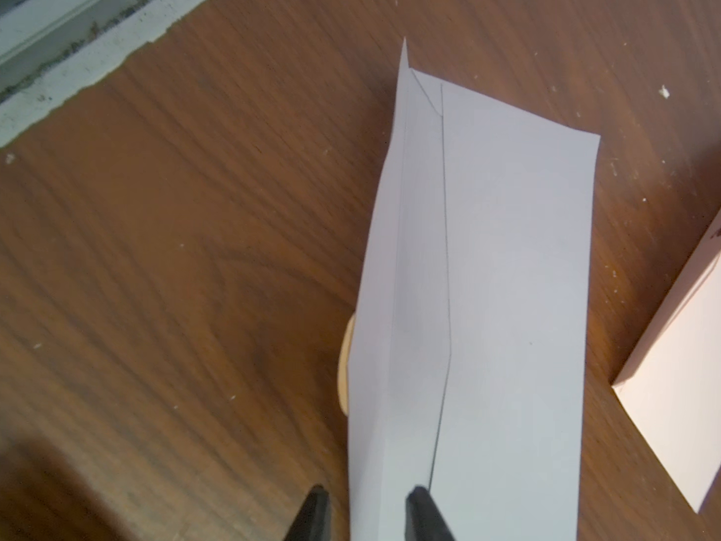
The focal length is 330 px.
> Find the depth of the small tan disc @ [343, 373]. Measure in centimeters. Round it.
13 cm
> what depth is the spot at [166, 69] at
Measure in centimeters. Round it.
12 cm
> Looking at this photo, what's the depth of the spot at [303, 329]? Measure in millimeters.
123 mm
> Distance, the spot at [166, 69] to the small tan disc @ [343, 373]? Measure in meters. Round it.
0.12 m
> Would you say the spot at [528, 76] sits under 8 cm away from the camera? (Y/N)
N
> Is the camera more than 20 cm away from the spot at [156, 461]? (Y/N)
N
